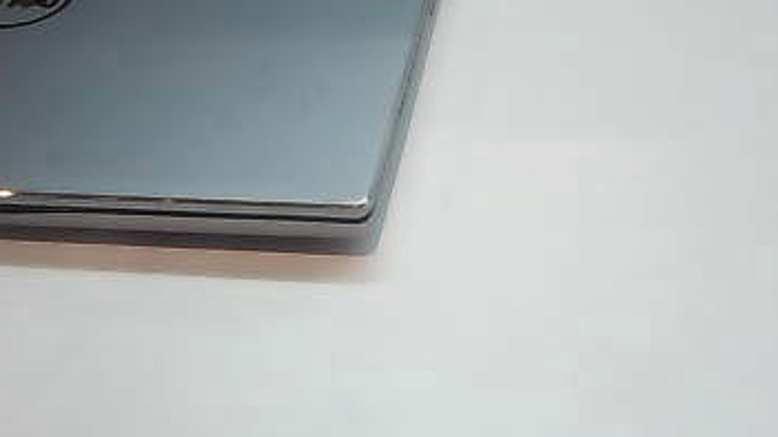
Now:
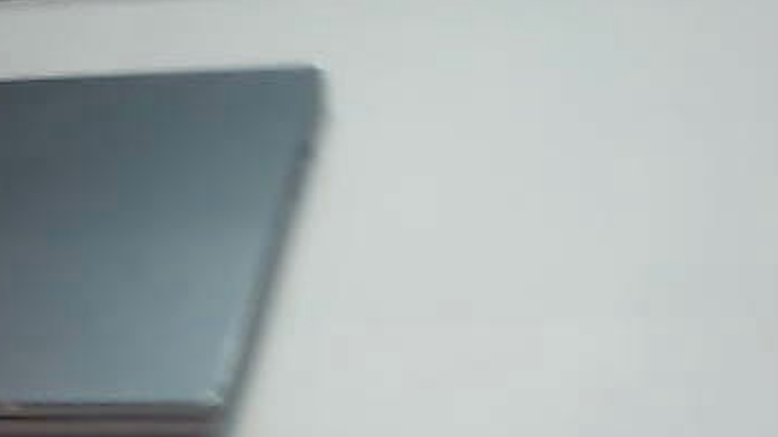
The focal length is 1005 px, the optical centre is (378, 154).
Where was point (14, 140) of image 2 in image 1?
out of view
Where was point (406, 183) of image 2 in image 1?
[552, 1]
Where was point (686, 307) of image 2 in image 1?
out of view
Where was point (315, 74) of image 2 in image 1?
out of view
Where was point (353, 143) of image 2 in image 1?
out of view
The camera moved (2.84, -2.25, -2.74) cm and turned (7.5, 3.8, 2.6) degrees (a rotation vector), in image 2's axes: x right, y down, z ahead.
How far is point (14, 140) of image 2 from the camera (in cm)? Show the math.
Match in image 1: out of view, so can't triangulate
Depth ≈ 45.9 cm
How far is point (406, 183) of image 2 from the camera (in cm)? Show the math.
Match in image 1: (552, 1)
Lens distortion: small
With the camera's turn undone = (552, 1) rotated by (-7.5, -3.8, -2.6) degrees = (478, 128)
Parallax in x = 478 − 406 = 72 px
Pixels from centre = 478 − 378 = 100 px
Depth = (focal length × move right − pixels from centre × move ahead) ÷ parallax = (1005 × 2.84 − 100 × (-2.74)) ÷ 72 = (2854.2 − (-274)) ÷ 72 = 3128.2 ÷ 72 = 43.4 cm
